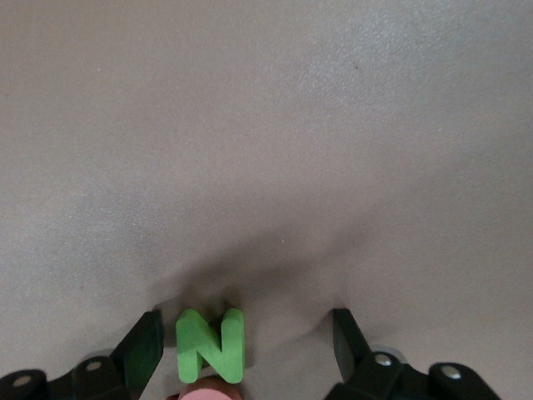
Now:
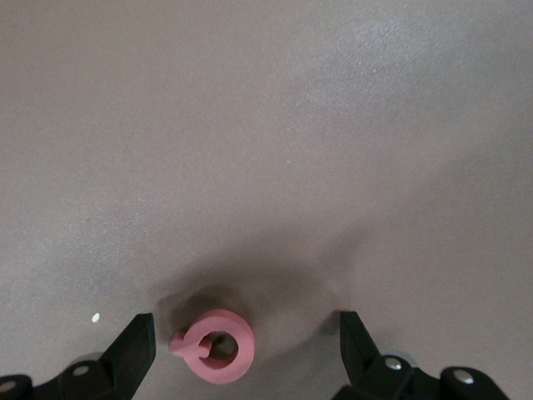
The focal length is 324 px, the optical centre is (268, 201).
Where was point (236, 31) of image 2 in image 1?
[233, 108]
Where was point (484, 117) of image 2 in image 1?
[482, 205]
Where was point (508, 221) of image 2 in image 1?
[500, 307]
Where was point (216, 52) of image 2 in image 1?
[211, 130]
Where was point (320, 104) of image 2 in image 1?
[316, 186]
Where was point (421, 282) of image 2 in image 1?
[410, 361]
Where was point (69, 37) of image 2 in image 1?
[62, 108]
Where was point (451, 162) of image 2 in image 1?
[447, 248]
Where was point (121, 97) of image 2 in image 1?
[114, 171]
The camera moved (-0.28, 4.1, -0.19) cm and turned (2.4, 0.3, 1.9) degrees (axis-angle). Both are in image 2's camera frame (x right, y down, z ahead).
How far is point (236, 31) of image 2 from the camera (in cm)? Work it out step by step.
In image 1: (233, 108)
Lens distortion: small
With the camera's turn undone = (233, 108) rotated by (-2.4, -0.3, -1.9) degrees = (229, 124)
Shift in y = 124 - 31 = 93 px
Pixels from centre = 124 - 201 = -77 px
Depth = (focal length · move down - pixels from centre · move ahead) / shift = (324 · 4.1 - (-77) · (-0.19)) / 93 = (1328.4 - 14.63) / 93 = 1313.77 / 93 = 14.1 cm
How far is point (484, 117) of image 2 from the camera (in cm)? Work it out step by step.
In image 1: (482, 205)
Lens distortion: small
With the camera's turn undone = (482, 205) rotated by (-2.4, -0.3, -1.9) degrees = (480, 211)
Shift in y = 211 - 117 = 94 px
Pixels from centre = 211 - 201 = 10 px
Depth = (focal length · move down - pixels from centre · move ahead) / shift = (324 · 4.1 - 10 · (-0.19)) / 94 = (1328.4 - (-1.9)) / 94 = 1330.3 / 94 = 14.2 cm
